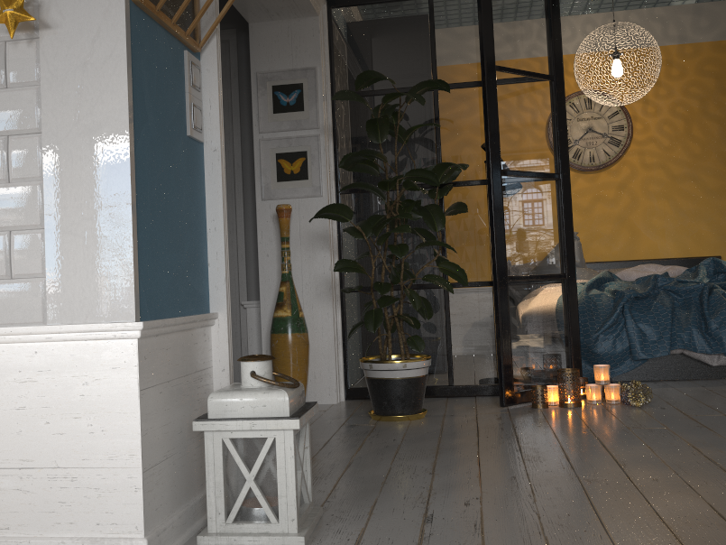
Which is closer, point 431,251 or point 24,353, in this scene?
point 24,353

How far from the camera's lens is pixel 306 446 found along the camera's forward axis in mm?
2298

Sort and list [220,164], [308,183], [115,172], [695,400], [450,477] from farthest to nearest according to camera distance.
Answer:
[308,183]
[695,400]
[450,477]
[220,164]
[115,172]

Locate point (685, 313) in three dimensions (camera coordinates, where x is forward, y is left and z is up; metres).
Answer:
(4.93, -1.95, -0.25)

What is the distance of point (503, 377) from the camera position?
13.5ft

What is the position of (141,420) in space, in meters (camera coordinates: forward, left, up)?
(1.93, 0.54, -0.36)

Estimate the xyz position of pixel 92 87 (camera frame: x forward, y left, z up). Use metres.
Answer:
(1.93, 0.67, 0.45)

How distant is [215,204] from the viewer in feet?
8.15

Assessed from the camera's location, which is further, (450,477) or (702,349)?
(702,349)

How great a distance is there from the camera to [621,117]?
23.0ft

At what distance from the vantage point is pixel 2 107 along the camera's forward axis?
1954 millimetres

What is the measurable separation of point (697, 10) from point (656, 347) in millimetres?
3699

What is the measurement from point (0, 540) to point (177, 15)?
145 cm

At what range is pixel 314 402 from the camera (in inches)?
91.3

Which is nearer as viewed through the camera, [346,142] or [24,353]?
[24,353]

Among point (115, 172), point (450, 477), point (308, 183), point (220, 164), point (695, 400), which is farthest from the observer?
point (308, 183)

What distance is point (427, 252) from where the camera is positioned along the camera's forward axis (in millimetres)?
4621

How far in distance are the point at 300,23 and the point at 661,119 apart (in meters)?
3.84

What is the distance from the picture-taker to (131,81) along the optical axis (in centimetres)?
193

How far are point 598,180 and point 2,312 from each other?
236 inches

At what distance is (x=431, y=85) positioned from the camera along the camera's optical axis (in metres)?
4.05

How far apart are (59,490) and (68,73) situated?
3.37ft

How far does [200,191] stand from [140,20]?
59cm
